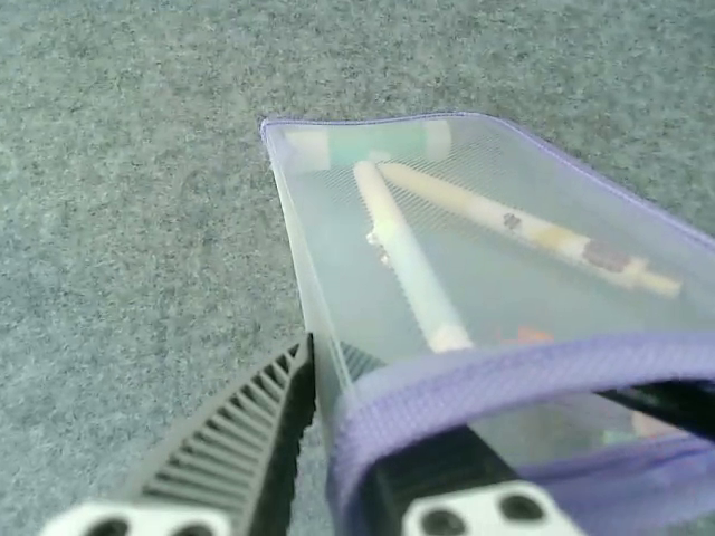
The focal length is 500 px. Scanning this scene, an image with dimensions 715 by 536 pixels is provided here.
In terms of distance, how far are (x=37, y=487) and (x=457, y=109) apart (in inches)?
11.21

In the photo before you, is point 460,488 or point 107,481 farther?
point 107,481

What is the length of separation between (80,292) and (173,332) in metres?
0.053

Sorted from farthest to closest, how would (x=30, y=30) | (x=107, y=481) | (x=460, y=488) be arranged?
1. (x=30, y=30)
2. (x=107, y=481)
3. (x=460, y=488)

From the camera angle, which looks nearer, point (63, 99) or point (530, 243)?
point (530, 243)

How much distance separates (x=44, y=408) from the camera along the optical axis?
0.245 m

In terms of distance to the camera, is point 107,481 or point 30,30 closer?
point 107,481

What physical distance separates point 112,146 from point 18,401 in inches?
5.44

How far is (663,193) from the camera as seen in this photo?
0.269 metres

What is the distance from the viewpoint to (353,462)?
0.290 feet

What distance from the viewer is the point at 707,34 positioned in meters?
0.291

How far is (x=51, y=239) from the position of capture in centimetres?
26.4

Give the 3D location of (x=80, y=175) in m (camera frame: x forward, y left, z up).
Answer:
(0.272, 0.147, 0.050)

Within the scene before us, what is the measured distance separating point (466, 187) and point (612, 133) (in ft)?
0.319

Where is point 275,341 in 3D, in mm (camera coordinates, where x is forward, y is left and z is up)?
(252, 40, -36)

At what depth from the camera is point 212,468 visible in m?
0.084

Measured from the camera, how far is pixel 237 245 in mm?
263

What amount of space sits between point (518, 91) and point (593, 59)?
4.8 cm

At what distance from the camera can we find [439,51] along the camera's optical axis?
0.289m

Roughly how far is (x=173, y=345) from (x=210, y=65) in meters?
0.157

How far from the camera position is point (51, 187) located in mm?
271

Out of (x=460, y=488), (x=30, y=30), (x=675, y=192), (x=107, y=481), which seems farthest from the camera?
(x=30, y=30)

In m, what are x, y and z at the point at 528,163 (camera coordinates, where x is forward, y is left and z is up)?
(0.259, -0.089, 0.054)
